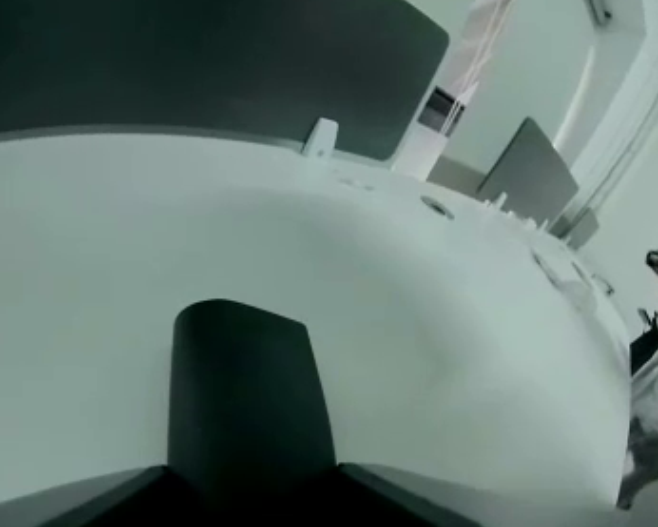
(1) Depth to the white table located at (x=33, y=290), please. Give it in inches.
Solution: 4.3
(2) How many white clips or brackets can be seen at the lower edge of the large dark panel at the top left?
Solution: Just one
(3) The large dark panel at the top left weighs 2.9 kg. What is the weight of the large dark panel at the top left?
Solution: The large dark panel weighs 2.9 kg.
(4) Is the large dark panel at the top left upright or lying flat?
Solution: The large dark panel is upright.
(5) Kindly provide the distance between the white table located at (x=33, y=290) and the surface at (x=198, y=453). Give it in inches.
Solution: 5.5
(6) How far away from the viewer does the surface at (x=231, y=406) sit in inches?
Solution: 3.6
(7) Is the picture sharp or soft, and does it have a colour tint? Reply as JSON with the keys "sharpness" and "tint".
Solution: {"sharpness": "soft", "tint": "greenish"}
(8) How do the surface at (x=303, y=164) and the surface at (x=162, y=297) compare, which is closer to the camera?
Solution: surface at (x=162, y=297)
